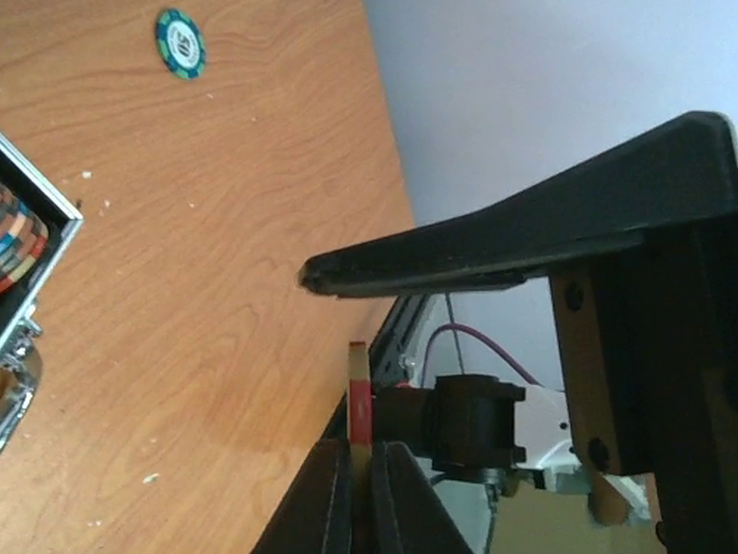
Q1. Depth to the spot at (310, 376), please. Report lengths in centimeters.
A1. roughly 46.7 cm

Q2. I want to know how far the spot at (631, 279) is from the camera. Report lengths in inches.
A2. roughly 5.4 in

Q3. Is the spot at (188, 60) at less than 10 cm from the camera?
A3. nope

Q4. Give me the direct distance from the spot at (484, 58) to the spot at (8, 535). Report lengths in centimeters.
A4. roughly 61.5 cm

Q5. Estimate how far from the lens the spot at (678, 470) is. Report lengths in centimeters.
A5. roughly 12.6 cm

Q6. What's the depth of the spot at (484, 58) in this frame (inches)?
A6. roughly 25.6 in

